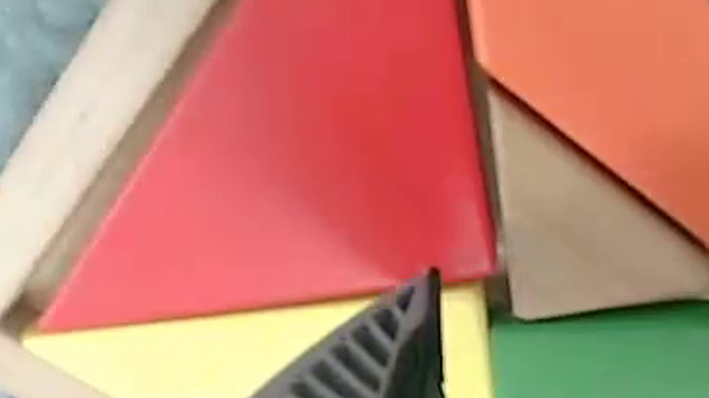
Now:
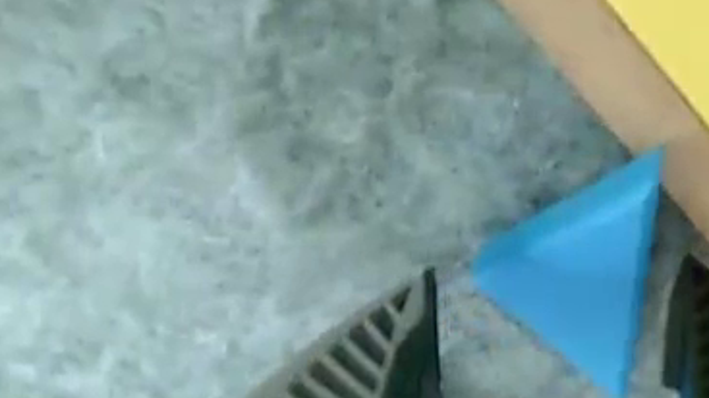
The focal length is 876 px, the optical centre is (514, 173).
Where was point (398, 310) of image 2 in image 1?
on the gripper
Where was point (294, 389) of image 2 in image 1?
on the gripper
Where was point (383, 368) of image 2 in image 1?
on the gripper
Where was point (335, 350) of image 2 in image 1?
on the gripper
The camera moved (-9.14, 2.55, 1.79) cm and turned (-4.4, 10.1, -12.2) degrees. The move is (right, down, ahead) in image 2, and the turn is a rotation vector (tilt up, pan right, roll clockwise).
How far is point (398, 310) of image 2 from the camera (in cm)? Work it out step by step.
In image 1: it moves with the camera, so can't triangulate
Depth ≈ 11.6 cm
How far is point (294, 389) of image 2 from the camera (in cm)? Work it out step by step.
In image 1: it moves with the camera, so can't triangulate
Depth ≈ 9.9 cm
